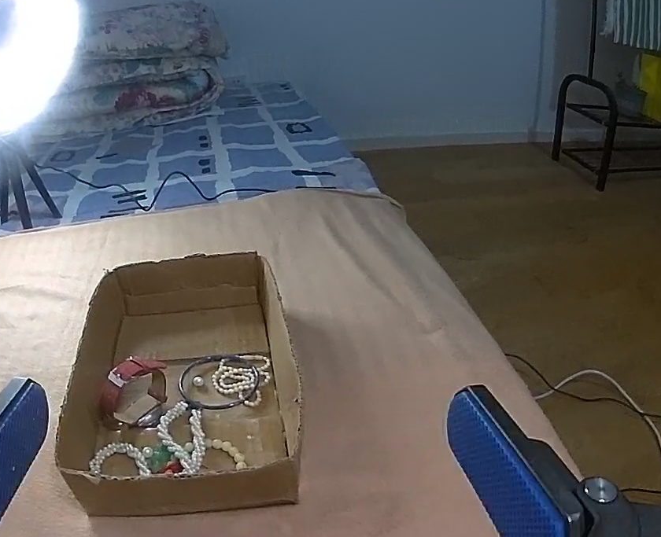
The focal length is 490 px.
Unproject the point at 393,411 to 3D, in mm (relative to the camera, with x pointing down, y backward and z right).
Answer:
(122, -404, 57)

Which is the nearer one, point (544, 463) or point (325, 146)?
point (544, 463)

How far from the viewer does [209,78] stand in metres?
1.195

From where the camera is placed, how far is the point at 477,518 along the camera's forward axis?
0.314 m

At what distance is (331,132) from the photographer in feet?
3.675

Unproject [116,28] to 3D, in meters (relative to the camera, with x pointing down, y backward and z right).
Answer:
(-0.615, -1.036, -0.527)

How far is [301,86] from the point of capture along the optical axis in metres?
1.723

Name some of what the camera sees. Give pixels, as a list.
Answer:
- dark bangle [225, 380]

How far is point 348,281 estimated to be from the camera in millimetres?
567

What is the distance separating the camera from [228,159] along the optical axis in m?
0.962

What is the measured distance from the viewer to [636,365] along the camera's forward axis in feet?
2.890

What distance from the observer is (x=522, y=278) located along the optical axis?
1.167 m

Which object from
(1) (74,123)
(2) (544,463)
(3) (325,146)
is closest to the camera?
(2) (544,463)

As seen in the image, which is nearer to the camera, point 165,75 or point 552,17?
point 165,75

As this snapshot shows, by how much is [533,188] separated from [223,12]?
4.145ft

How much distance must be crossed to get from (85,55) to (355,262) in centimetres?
94.4

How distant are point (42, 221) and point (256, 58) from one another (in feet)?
3.788
